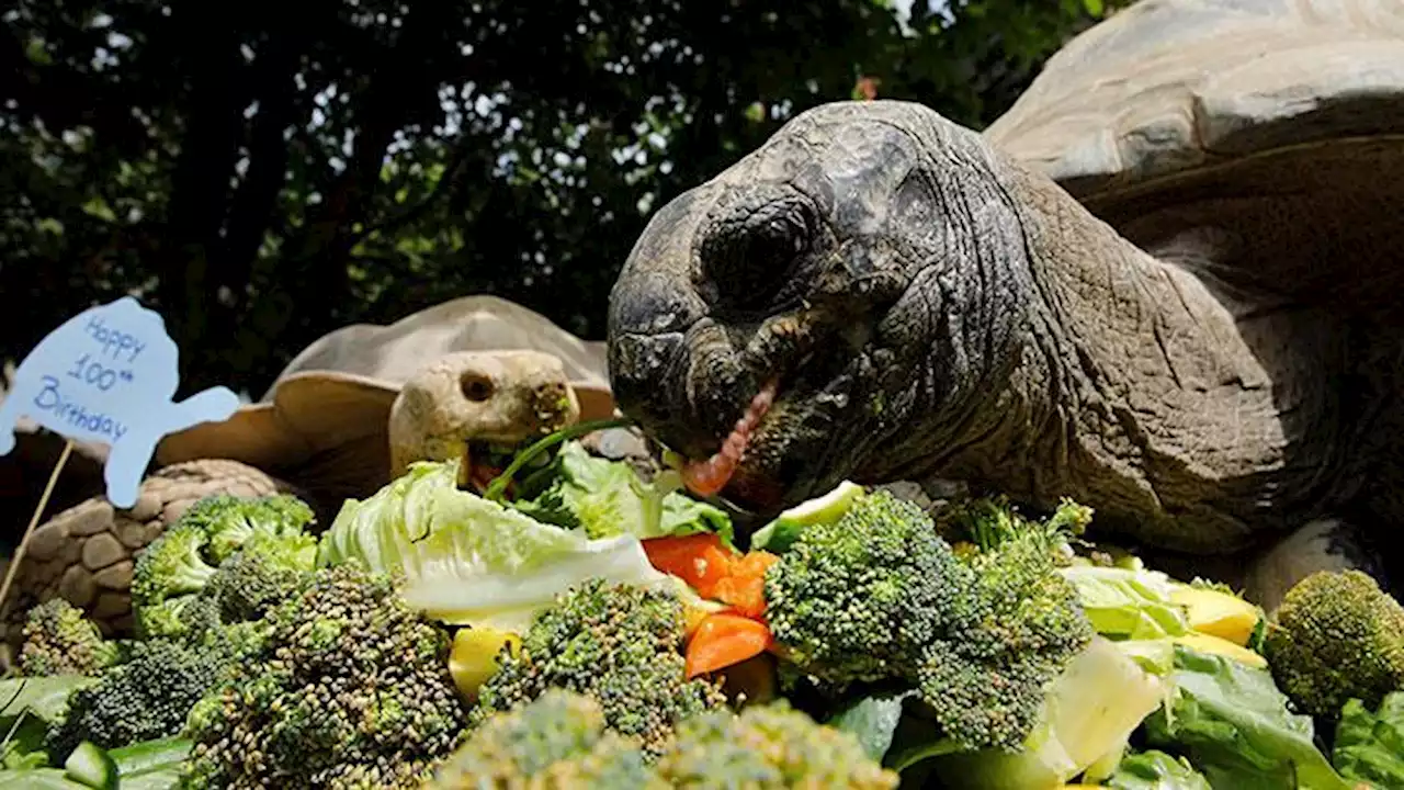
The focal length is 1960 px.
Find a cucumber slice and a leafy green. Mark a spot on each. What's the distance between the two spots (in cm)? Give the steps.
Cucumber slice: at (806, 518), depth ≈ 82.5 cm
Leafy green: at (474, 551), depth ≈ 68.2 cm
Difference in the image plane ≈ 12.4 cm
Depth difference = 82.5 - 68.2 = 14.3 cm
Straight-line distance = √(difference in the image plane² + depth difference²) = √(12.4² + 14.3²) = 18.9 cm
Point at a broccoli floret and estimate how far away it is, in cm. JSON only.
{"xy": [931, 614], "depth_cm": 62.5}
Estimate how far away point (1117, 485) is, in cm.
86.5
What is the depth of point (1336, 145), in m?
0.88
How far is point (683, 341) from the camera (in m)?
0.71
